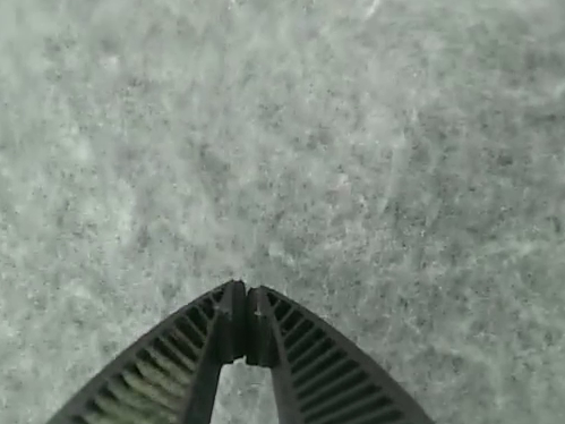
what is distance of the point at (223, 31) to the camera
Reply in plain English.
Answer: The point at (223, 31) sits about 150 millimetres away.
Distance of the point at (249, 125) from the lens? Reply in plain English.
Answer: It's roughly 146 millimetres from the lens.
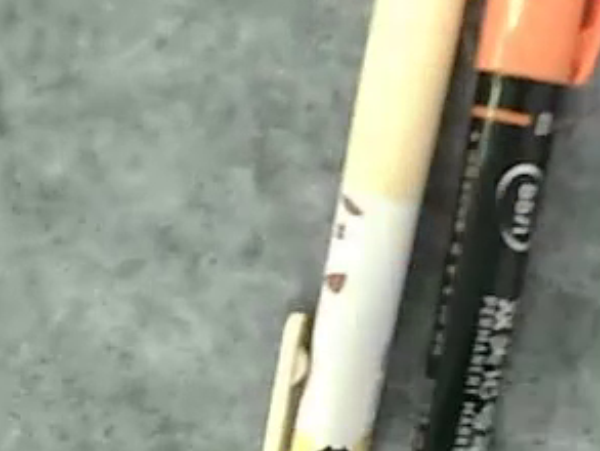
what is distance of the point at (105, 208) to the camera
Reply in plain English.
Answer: The point at (105, 208) sits about 140 millimetres away.
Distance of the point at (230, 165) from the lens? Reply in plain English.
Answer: It's roughly 135 millimetres from the lens.
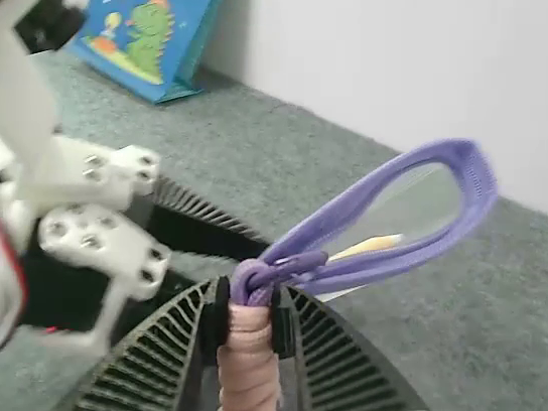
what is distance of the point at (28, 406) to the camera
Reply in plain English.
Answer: The point at (28, 406) sits about 283 millimetres away.
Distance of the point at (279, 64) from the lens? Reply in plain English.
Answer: It's roughly 624 millimetres from the lens.
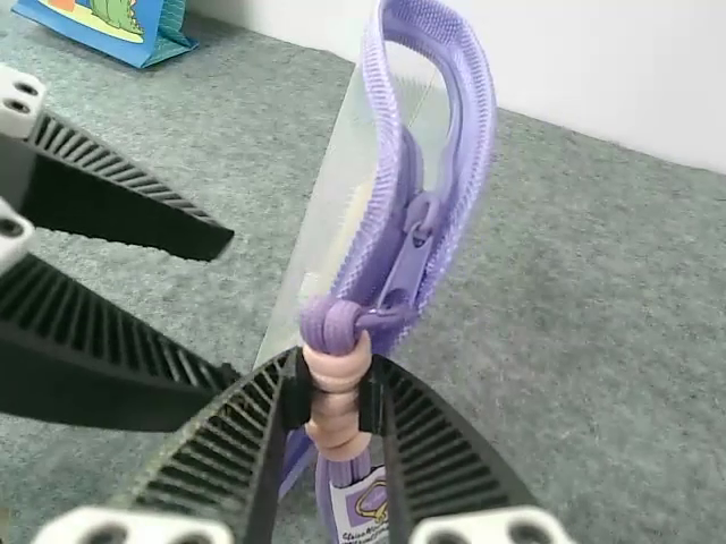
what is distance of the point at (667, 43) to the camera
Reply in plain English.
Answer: The point at (667, 43) sits about 430 millimetres away.
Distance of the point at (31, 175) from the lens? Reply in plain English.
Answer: It's roughly 134 millimetres from the lens.
